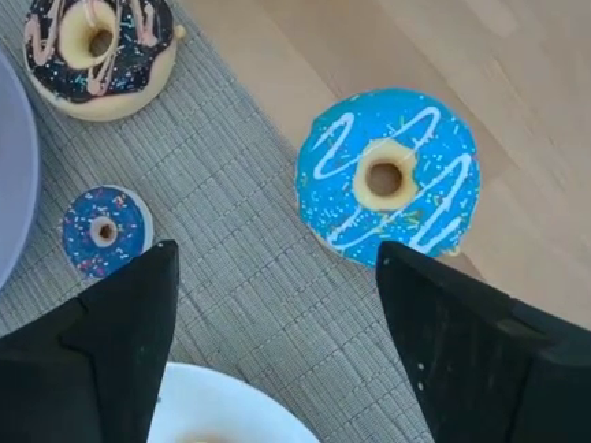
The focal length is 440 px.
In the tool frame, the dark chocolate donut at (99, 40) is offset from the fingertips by 89 millimeters to the left, 52 millimeters up and 166 millimeters forward.
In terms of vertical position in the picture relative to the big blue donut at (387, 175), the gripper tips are further down.
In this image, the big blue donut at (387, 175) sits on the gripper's right.
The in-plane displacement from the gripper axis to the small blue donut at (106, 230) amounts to 81 millimeters to the left and 43 millimeters down.
